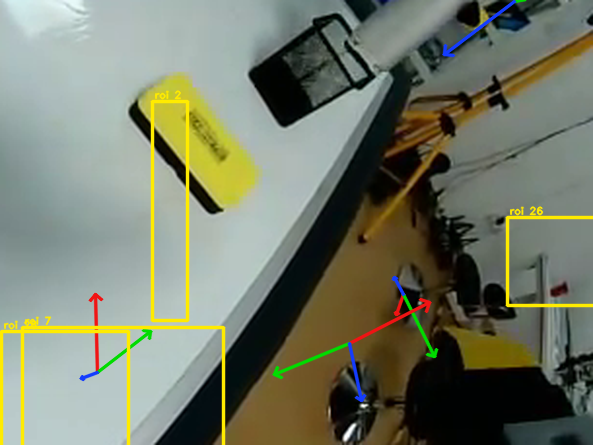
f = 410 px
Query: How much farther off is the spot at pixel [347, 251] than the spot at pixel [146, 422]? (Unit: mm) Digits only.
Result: 1631
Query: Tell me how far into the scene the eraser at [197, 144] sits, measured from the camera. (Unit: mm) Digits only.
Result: 296
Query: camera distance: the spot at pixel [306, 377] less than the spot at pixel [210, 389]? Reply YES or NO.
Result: NO.
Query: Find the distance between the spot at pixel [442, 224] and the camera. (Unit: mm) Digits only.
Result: 2714
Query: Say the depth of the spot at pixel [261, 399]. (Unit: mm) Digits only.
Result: 1299
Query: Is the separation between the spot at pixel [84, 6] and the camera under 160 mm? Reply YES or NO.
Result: NO.
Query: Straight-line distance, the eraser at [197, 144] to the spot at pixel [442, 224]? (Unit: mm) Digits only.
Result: 2652
